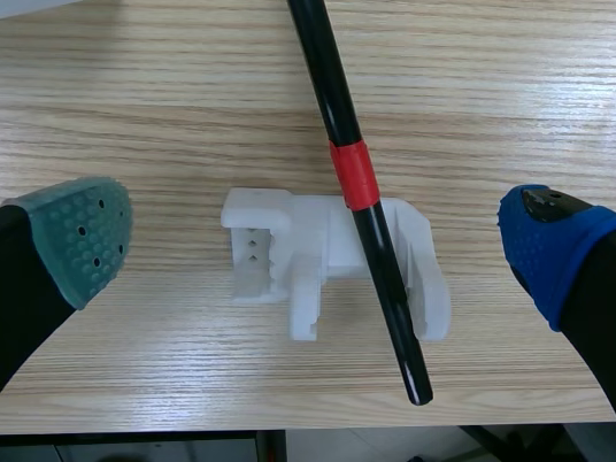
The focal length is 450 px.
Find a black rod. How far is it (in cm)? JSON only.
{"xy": [325, 83], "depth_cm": 15.1}
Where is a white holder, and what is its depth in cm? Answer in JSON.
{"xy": [325, 266], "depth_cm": 18.2}
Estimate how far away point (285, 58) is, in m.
0.171
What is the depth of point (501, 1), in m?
0.167
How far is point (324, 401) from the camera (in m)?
0.265
